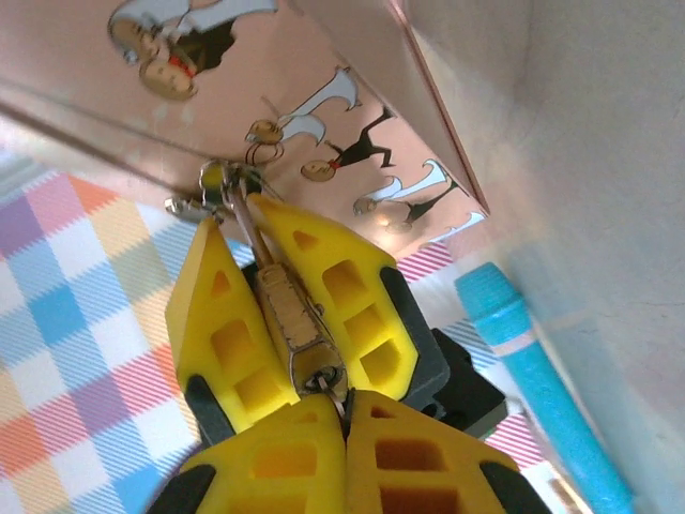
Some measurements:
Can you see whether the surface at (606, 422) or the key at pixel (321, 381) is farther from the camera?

The surface at (606, 422)

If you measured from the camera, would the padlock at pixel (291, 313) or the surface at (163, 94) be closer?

The padlock at pixel (291, 313)

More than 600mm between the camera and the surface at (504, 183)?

No

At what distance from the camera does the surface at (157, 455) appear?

About 722mm

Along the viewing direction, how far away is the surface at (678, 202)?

About 128mm

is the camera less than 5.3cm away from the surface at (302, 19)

No

